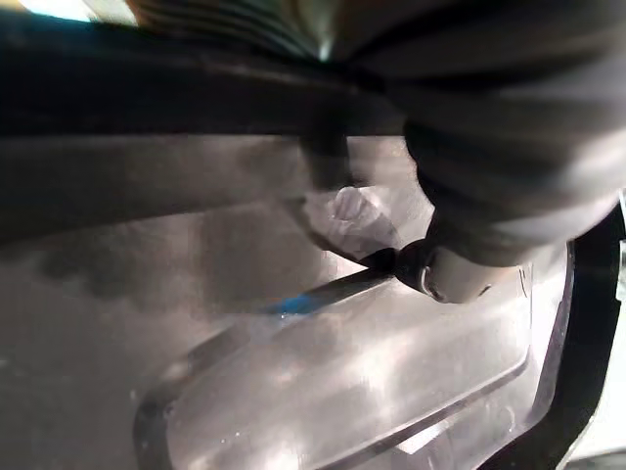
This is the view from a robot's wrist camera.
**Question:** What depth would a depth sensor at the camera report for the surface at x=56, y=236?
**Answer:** It's about 2.5 inches away.

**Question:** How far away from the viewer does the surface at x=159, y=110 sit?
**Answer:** Depth: 2.5 inches.

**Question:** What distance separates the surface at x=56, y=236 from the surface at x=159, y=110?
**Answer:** Around 1.4 inches, point to point.

